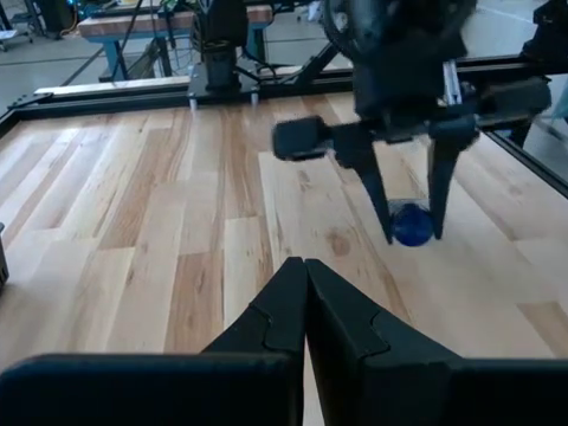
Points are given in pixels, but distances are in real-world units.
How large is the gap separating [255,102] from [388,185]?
32.5 centimetres

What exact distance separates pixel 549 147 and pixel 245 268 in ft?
8.25

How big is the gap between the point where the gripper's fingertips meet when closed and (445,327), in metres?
0.22

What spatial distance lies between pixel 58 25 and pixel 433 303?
18.995 ft

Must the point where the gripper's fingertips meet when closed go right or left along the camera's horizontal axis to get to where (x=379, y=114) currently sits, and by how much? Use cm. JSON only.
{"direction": "right", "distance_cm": 6.3}

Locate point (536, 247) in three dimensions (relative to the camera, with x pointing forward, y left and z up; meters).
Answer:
(0.352, -0.228, -0.032)

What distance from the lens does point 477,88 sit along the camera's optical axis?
28.02 inches

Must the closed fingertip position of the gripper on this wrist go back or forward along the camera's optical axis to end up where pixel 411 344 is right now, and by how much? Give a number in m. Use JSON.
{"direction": "back", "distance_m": 0.048}

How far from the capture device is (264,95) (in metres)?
0.68

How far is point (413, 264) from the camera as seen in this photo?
0.34 meters

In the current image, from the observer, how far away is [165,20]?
1509 millimetres

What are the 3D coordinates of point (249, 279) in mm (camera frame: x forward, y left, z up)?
(333, 31, -58)

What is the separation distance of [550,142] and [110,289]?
2.66 metres

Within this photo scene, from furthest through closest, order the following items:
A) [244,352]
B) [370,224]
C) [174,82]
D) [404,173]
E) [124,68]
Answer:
[124,68] → [174,82] → [404,173] → [370,224] → [244,352]

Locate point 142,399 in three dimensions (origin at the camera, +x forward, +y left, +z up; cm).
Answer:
(3.5, 1.3, -1.7)

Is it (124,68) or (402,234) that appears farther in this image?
(124,68)

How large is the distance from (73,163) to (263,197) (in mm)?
285

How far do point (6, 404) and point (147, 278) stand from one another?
31.9 centimetres

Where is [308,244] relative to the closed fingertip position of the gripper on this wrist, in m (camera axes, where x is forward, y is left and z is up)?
(0.259, -0.017, -0.010)

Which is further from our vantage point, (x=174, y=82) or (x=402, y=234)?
(x=174, y=82)

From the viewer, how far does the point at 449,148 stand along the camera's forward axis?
0.27m

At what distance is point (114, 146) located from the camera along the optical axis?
559mm

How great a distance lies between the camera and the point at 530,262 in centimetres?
33.7

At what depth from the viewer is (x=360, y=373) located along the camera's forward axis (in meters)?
0.06

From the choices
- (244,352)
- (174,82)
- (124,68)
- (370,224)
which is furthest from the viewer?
(124,68)

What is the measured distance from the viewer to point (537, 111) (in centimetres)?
25.1

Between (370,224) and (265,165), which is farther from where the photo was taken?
(265,165)
